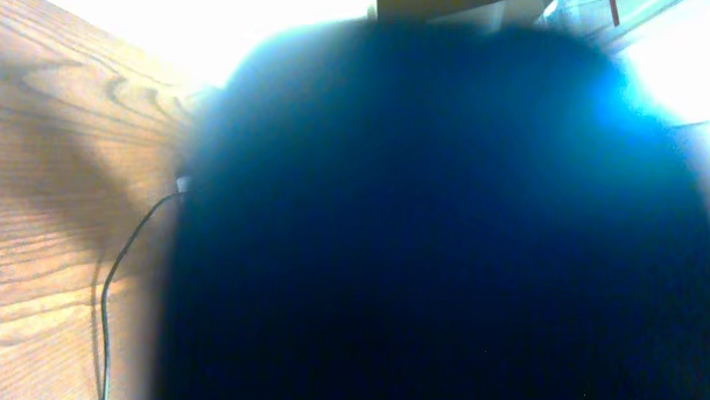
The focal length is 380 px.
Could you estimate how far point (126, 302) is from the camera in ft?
1.478

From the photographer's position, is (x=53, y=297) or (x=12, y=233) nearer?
(x=12, y=233)

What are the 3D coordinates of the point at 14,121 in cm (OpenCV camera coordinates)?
(-32.3, -7.4, 35.4)

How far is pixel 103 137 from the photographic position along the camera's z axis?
0.465 m

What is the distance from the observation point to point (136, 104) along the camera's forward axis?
54.8 cm

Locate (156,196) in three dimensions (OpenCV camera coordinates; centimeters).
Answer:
(-29.1, -0.5, 55.2)

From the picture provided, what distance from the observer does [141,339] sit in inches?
18.19

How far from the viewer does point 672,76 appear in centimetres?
197.9

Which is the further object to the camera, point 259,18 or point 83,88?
point 259,18

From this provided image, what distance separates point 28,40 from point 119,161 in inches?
6.17

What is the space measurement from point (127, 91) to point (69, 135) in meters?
0.144

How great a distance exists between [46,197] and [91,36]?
0.773 ft

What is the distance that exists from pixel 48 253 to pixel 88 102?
19.4 centimetres

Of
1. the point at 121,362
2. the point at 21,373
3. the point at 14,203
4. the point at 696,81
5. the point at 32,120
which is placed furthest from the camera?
the point at 696,81

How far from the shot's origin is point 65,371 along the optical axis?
0.356m

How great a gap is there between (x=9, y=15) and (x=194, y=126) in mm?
345

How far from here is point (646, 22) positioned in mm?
2098

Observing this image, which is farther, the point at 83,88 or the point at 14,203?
the point at 83,88

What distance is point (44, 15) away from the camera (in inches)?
16.19

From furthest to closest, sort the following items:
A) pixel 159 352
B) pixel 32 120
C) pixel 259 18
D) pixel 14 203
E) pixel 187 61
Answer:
pixel 187 61 > pixel 259 18 > pixel 159 352 > pixel 32 120 > pixel 14 203

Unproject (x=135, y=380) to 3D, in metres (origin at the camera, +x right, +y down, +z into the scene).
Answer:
(-0.256, 0.211, 0.439)

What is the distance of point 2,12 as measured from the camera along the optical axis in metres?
0.364

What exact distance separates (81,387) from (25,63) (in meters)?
0.328
